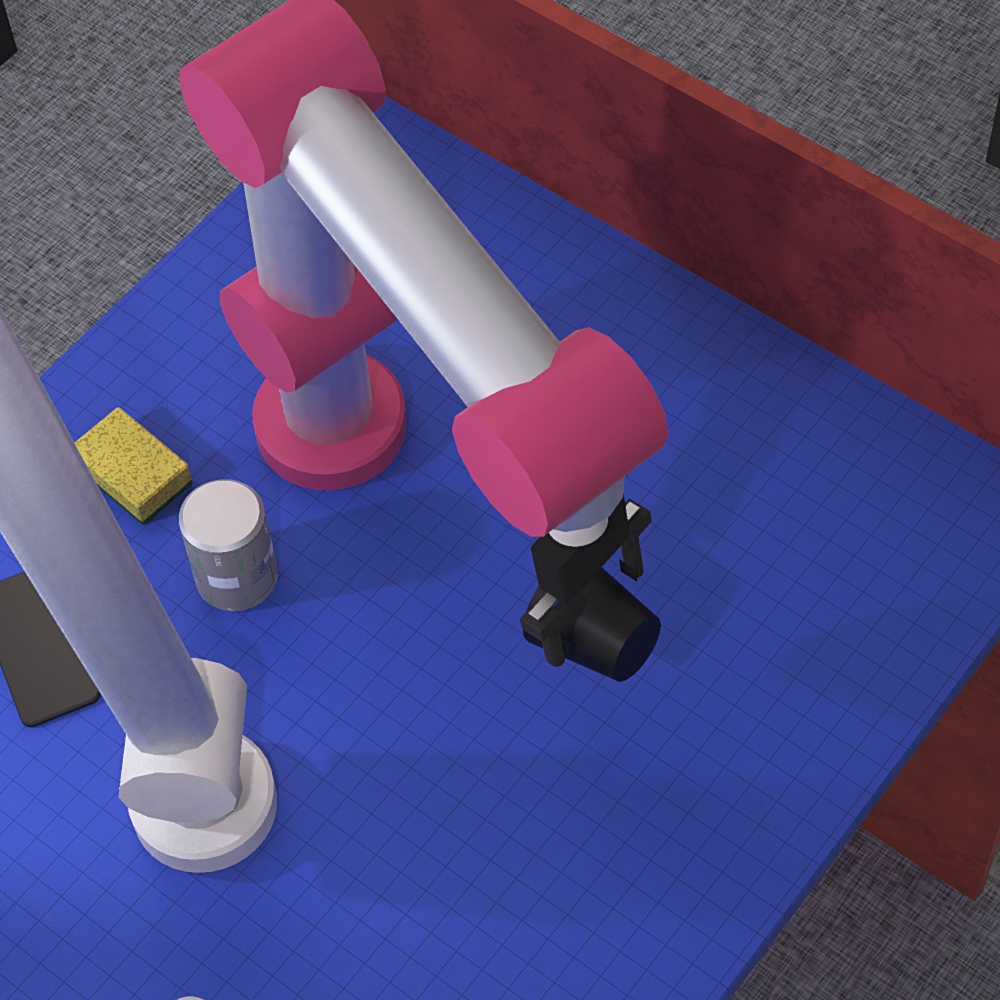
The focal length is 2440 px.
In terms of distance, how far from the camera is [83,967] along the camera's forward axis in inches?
78.49

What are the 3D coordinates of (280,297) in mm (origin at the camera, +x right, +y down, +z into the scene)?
(-183, -169, 2032)

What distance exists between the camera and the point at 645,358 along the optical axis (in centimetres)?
229.6

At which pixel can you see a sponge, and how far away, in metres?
(133, 466), 2.213 metres

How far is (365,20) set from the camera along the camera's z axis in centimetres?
240.1

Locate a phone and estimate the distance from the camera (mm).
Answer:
(39, 657), 2139 mm

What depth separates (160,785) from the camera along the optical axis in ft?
6.277

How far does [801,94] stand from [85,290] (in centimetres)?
109.8

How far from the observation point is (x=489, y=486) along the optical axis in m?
1.784

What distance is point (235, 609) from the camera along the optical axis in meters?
2.159

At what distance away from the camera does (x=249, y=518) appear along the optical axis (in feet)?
6.849

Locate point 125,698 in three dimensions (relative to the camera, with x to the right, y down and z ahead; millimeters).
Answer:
(-280, 148, 1821)

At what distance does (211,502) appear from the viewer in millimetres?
2098

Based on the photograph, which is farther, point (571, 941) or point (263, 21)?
point (571, 941)

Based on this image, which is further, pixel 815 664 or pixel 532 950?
pixel 815 664

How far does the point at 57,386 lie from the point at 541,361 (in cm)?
71.4

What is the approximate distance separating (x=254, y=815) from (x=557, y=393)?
51.0cm

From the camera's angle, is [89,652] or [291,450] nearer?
[89,652]

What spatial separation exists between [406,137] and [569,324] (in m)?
0.286
